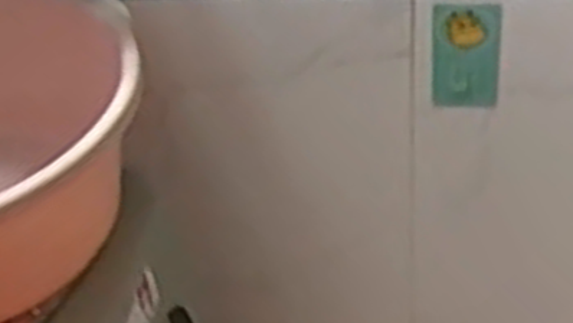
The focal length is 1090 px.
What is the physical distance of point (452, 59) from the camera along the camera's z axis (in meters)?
0.981

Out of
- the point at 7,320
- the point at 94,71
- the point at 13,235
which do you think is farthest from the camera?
the point at 94,71

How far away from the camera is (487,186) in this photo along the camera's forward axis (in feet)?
3.573

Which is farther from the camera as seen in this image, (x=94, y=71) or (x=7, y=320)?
(x=94, y=71)

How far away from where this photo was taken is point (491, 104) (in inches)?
40.23

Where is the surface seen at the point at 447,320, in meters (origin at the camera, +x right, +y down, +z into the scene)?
(0.174, 0.173, 1.196)

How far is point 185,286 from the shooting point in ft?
4.180

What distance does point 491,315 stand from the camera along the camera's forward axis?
3.872 feet

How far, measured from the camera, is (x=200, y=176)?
113.4 centimetres

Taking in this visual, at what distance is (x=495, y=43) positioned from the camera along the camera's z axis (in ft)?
3.170

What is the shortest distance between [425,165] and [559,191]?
13.1 centimetres

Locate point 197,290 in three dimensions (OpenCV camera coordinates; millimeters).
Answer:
(-104, 152, 1277)

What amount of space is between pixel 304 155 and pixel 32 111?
29.1 cm

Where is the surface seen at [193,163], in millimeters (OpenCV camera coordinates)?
(-96, 2, 1115)

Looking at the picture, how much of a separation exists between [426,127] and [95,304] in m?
0.388

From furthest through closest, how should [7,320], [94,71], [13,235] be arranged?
[94,71] > [7,320] > [13,235]

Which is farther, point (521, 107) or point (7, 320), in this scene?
point (521, 107)

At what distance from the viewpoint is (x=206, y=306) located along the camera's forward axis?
1298mm

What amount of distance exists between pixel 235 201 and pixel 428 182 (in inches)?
8.35

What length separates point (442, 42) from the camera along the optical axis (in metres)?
0.968

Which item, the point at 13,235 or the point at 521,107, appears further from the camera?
the point at 521,107

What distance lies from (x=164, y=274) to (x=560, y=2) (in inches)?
21.81

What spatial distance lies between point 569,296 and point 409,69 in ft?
1.046
